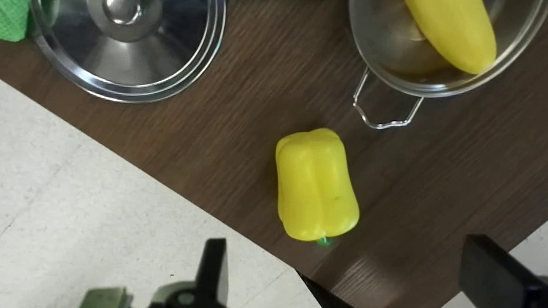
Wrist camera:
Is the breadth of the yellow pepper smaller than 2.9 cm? no
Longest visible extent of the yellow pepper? 6 cm
